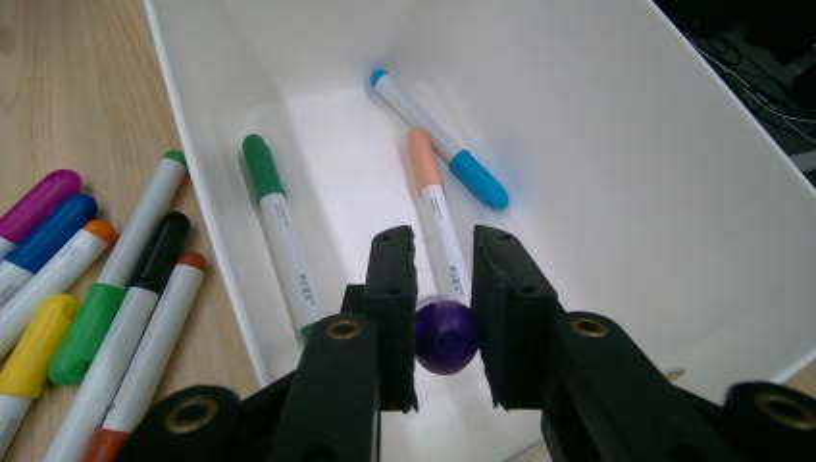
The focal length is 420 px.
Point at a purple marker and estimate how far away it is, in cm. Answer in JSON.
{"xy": [443, 337], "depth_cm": 9.0}
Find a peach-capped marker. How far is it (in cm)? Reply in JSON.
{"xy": [437, 205], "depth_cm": 26.2}
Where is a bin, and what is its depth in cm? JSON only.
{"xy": [624, 174], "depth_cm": 20.3}
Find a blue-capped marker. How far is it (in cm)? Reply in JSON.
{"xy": [443, 145], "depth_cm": 28.7}
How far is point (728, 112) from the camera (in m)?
0.15
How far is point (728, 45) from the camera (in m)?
1.58
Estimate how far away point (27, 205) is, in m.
0.21
